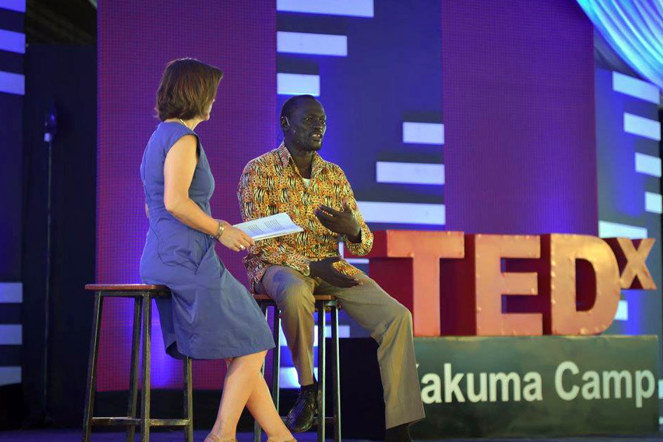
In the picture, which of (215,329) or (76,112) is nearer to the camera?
(215,329)

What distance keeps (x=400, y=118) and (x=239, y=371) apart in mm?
6679

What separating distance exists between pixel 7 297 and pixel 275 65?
2.13 m

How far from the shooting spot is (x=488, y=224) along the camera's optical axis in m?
13.2

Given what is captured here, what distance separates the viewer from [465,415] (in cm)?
1081

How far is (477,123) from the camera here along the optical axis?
13326 mm

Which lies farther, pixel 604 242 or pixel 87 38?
pixel 87 38

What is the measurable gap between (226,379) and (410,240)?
14.4 ft

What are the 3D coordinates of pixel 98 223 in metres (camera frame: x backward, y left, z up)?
(-12.01, 1.32, -0.01)

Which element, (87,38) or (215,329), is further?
(87,38)

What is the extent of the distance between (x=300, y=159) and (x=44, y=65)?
227 inches

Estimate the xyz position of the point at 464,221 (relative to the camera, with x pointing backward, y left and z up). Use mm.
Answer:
(-13164, -827, -2)

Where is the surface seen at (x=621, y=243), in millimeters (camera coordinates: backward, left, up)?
(-12095, -1655, -129)

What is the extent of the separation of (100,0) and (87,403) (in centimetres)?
592

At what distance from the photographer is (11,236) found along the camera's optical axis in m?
12.8

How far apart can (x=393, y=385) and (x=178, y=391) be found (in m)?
5.07

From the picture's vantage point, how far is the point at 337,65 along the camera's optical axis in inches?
508

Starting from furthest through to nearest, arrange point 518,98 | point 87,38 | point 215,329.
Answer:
point 87,38 > point 518,98 > point 215,329

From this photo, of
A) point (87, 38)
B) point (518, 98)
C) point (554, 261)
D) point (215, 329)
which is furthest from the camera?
point (87, 38)

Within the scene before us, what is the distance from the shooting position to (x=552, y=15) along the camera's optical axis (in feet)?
45.2

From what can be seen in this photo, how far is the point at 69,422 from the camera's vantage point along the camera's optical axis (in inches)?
511

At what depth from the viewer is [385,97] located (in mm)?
13037

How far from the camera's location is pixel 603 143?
47.3 ft
